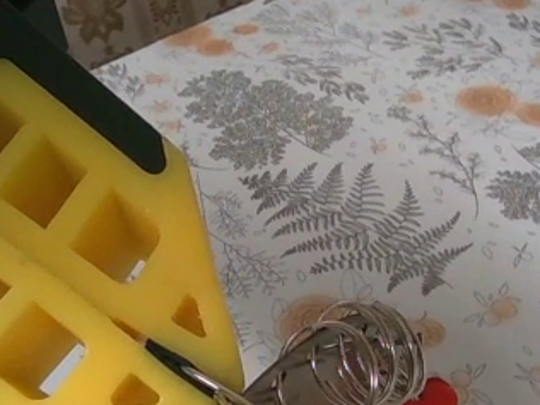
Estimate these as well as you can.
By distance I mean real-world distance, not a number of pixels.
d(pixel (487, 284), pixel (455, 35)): 11 in
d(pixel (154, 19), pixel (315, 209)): 15 in
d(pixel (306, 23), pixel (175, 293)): 22 in
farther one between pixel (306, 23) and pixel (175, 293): pixel (306, 23)
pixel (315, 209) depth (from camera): 17 in
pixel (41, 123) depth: 4 in
